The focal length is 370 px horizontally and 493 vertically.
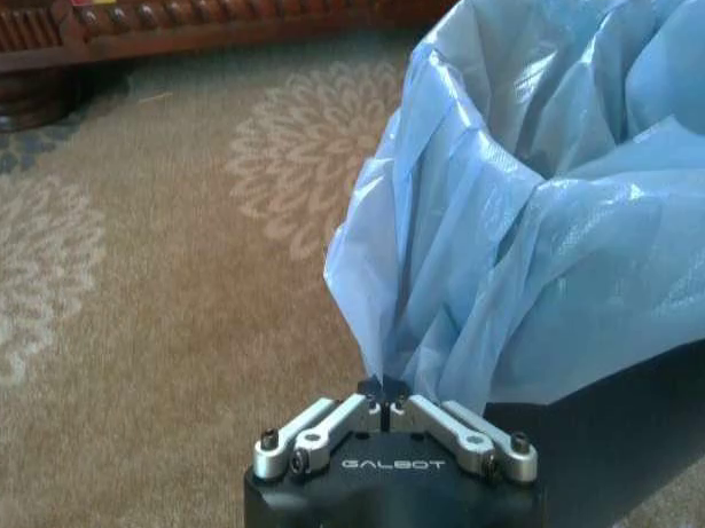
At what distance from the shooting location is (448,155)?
168mm

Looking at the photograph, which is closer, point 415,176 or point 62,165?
point 415,176

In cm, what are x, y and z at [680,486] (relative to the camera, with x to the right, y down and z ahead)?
(30.2, 15.4, 33.3)

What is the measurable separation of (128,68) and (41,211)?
34.1 centimetres

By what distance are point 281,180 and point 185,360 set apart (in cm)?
24.7

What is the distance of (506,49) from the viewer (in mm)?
238

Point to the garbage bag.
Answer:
(541, 217)

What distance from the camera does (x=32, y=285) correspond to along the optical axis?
0.455 meters

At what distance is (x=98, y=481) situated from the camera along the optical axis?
0.336 m

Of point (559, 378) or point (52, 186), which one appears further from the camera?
point (52, 186)

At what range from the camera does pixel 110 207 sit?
53.2cm

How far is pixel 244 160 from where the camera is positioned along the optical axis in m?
0.594

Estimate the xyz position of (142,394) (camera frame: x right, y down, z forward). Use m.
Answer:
(-0.211, 0.099, 0.381)

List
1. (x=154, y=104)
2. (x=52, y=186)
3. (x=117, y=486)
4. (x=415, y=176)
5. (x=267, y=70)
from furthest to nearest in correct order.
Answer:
(x=267, y=70), (x=154, y=104), (x=52, y=186), (x=117, y=486), (x=415, y=176)

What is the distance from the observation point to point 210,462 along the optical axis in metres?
0.345

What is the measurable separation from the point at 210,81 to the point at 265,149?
0.699ft

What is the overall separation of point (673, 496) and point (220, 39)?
2.406 feet

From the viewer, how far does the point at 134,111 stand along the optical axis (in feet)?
2.198
